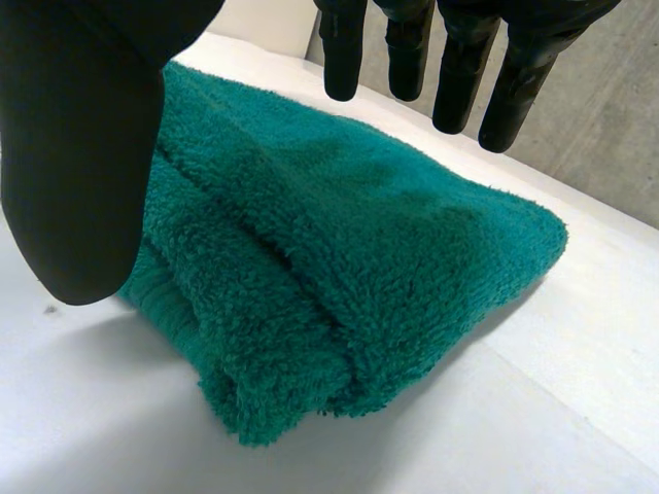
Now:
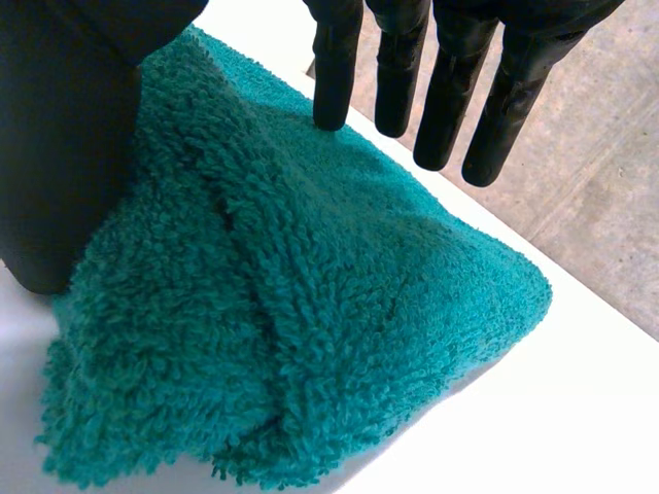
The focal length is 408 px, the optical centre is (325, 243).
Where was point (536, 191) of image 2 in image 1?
[553, 127]
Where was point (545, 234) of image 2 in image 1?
[567, 166]
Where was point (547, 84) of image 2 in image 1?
hidden
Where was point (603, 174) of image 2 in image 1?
[619, 95]
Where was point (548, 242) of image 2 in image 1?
[572, 174]
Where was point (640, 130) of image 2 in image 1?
[650, 41]
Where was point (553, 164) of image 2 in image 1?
[564, 96]
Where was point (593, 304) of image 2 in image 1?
[626, 226]
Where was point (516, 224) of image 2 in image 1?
[537, 163]
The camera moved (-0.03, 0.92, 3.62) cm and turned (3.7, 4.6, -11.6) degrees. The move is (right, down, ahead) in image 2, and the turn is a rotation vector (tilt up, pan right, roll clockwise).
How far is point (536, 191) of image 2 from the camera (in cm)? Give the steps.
In image 1: (553, 127)
Lens distortion: small
Corrected for the turn = (553, 127) rotated by (-3.7, -4.6, 11.6) degrees = (524, 201)
Parallax in x = 524 − 536 = -12 px
Pixels from centre = 524 − 325 = 199 px
Depth = (focal length × move right − pixels from centre × move ahead) / parallax = (408 × (-0.03) − 199 × 3.62) / (-12) = (-12.24 − 720.38) / (-12) = -732.62 / (-12) = 61.1 cm
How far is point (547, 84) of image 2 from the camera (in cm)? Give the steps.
In image 1: hidden, so can't triangulate
Depth ≈ 60.7 cm
